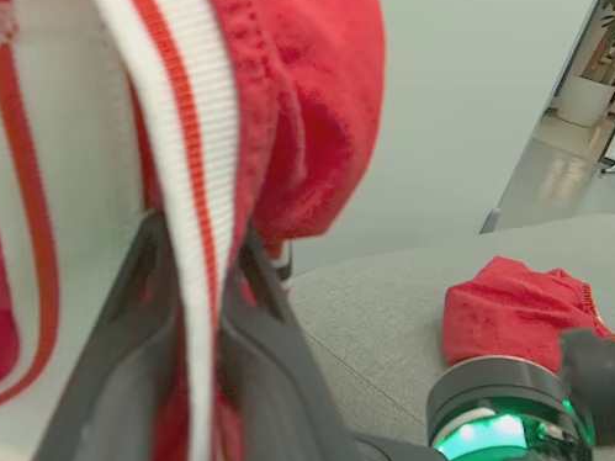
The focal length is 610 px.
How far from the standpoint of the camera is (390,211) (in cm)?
123.2

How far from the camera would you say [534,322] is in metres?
0.532

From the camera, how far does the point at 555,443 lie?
169mm

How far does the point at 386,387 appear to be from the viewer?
53.6cm

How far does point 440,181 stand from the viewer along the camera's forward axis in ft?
4.333

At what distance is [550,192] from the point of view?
11.409 ft

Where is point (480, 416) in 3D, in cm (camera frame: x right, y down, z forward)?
(4.6, 5.0, 17.8)

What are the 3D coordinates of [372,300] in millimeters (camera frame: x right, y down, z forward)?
(62, 68, 629)

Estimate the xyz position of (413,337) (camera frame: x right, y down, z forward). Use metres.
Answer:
(0.093, 0.096, 0.584)

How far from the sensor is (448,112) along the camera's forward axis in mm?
1205

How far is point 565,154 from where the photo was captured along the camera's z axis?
4511 millimetres

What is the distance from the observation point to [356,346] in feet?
1.858
